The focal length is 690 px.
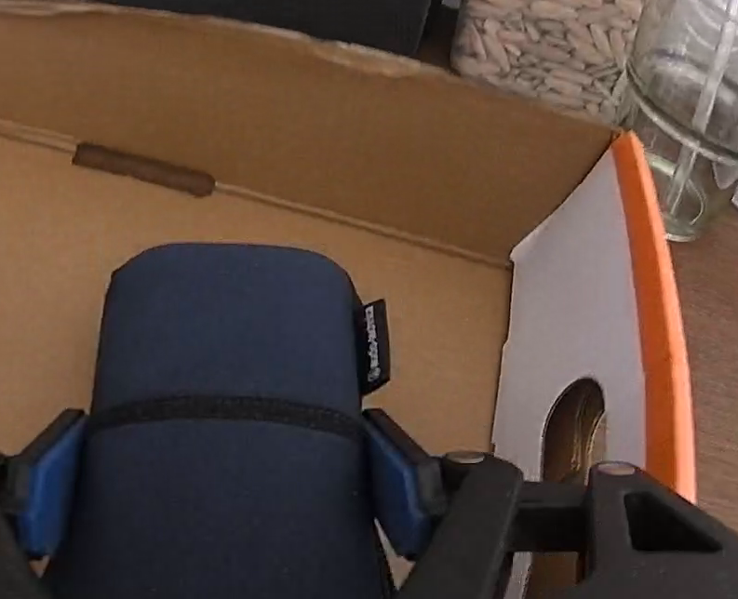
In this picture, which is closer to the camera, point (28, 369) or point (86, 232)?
point (28, 369)

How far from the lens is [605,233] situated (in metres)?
0.197

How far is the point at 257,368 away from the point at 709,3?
266 millimetres

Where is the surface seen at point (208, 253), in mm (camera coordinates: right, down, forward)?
(-37, -11, 157)

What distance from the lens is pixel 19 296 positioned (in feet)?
0.679

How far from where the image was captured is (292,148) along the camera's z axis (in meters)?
0.237

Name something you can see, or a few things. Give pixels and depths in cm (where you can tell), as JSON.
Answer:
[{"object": "glass", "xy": [717, 92]}, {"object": "dark navy soft pouch", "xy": [228, 362], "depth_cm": 13.5}]

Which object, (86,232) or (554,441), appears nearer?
(554,441)

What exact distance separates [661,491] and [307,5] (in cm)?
30.3

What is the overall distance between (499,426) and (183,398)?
11.2cm

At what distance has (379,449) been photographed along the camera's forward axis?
0.122 m

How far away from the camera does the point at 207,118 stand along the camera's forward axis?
23.4 centimetres

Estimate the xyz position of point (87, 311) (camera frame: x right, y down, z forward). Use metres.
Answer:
(-0.090, 0.004, 0.209)

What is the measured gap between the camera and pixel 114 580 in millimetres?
101

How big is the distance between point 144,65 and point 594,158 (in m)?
0.155

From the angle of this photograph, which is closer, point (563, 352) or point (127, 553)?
point (127, 553)

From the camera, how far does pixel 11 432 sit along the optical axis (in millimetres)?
178

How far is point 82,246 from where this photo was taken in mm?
226
